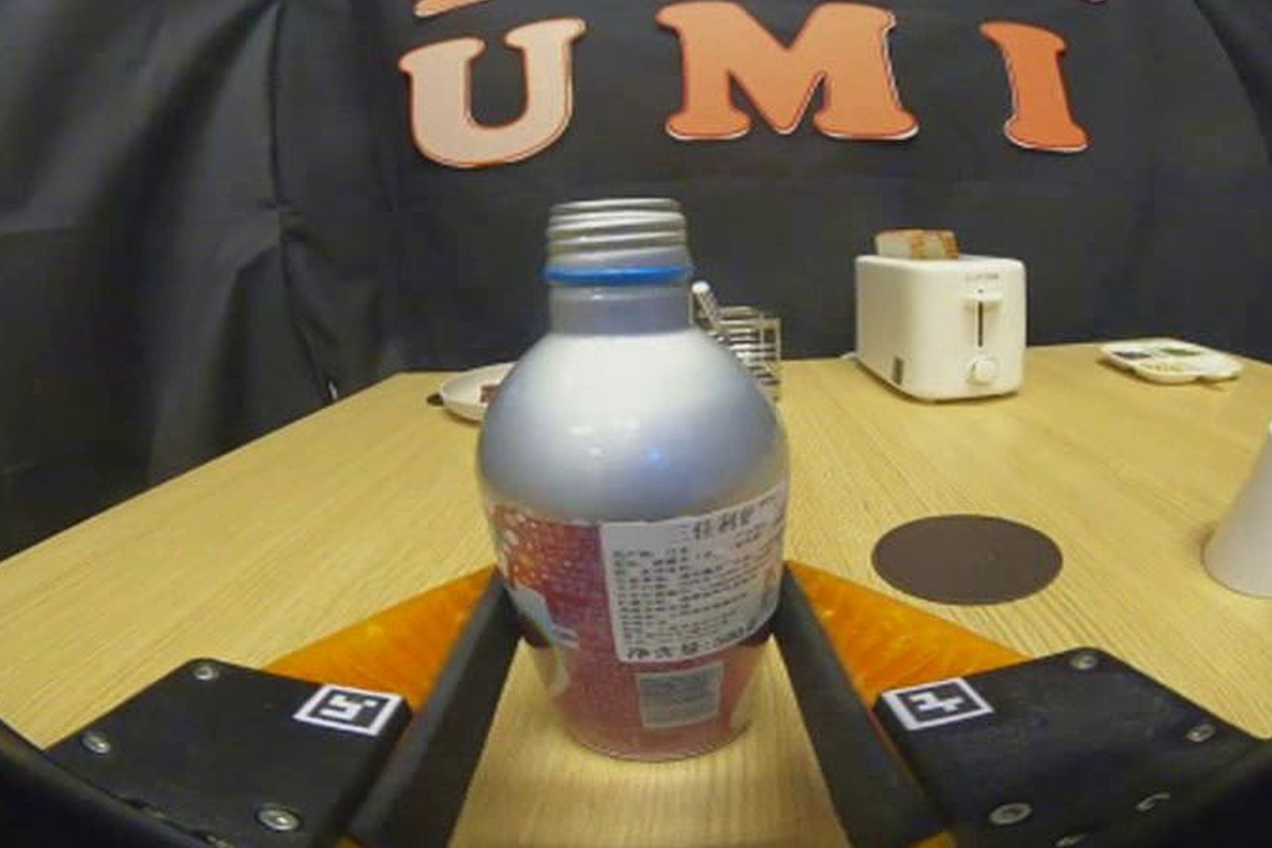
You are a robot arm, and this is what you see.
Operator: Does a 0.03 m opening suffice to grasp the silver bottle across its width? Yes or no?
Robot: No.
Operator: How far from the white toaster at pixel (941, 307) is the silver bottle at pixel (631, 449)? (Unit: m) Leave out the unit.
Robot: 0.528
Operator: Estimate how far from the lens the silver bottle is. (Unit: m) Leave out the unit.
Robot: 0.105
Operator: the white toaster or the dark round coaster nearer to camera
Robot: dark round coaster
